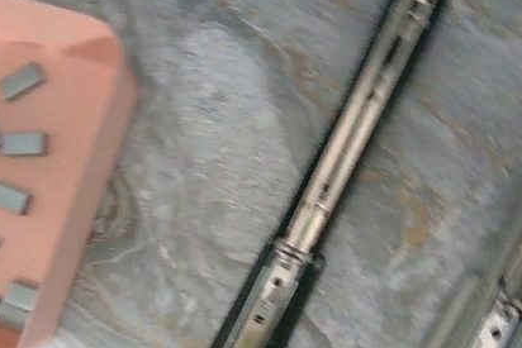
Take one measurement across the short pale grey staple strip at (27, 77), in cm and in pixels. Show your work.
Physical span ≈ 2.8 cm
Edges: (1, 93), (42, 69)
Span in pixels = √((42 − 1)² + (93 − 69)²) = 48 px
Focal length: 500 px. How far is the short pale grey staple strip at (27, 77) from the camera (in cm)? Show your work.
Depth = focal length × physical span ÷ span in pixels = 500 × 2.8 ÷ 48 = 29.2 cm
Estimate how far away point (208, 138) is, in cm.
26.6
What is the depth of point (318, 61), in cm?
25.9
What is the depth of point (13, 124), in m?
0.288
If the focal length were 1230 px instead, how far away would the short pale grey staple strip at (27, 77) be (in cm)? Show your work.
Depth = focal length × physical span ÷ span in pixels = 1230 × 2.8 ÷ 48 = 71.8 cm
